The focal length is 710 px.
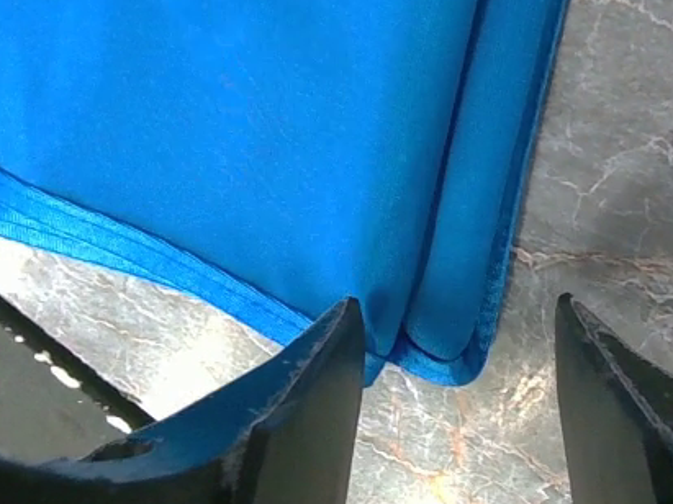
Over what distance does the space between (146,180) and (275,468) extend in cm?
12.1

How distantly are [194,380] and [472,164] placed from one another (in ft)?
0.332

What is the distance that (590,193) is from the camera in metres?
0.145

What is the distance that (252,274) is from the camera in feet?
0.593

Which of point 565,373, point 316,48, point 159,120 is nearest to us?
point 565,373

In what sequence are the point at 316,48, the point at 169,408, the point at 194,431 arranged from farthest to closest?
the point at 169,408 → the point at 316,48 → the point at 194,431

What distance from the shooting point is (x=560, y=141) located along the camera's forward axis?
145mm

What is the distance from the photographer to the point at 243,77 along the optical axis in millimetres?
171

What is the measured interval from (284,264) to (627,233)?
0.267 feet

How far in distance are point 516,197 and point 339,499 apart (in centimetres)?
7.1

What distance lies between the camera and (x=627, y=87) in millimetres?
136

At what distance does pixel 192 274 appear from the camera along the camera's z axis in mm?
186

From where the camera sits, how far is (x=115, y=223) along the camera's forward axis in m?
0.193

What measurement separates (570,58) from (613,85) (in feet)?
0.035

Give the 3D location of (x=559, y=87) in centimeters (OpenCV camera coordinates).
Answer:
(4.7, -3.5, 14.2)

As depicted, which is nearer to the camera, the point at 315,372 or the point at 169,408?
the point at 315,372

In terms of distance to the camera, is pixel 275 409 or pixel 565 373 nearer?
pixel 275 409

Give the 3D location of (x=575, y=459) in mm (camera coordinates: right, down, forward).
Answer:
(41, 36, 117)

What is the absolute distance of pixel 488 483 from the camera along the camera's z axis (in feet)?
0.573

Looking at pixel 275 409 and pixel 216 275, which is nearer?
pixel 275 409

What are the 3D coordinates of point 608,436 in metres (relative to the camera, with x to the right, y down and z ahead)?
(0.036, 0.025, 0.090)

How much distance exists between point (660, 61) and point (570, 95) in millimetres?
19

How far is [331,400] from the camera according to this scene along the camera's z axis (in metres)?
0.113
